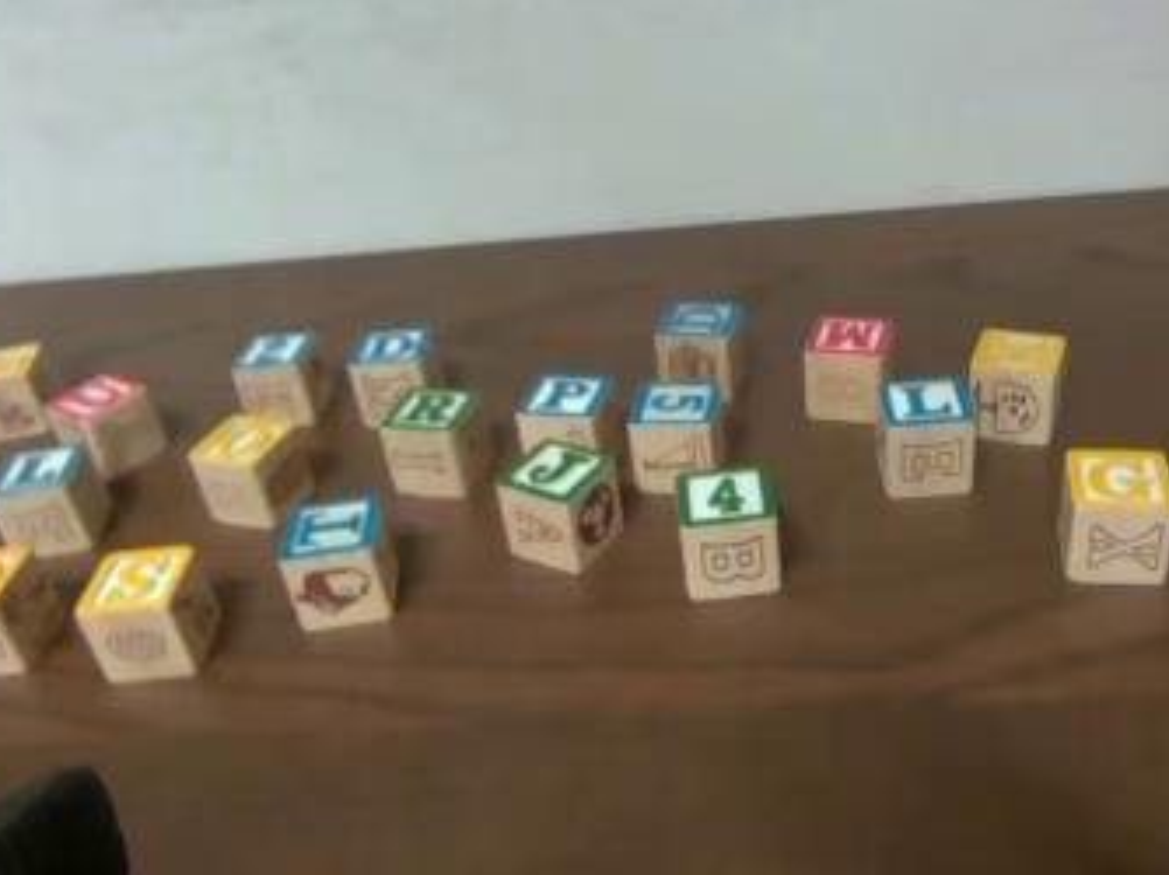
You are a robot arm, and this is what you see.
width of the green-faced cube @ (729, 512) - 1.1 inches.
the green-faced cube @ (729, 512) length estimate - 1.6 inches.
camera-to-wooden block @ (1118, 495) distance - 13.4 inches.
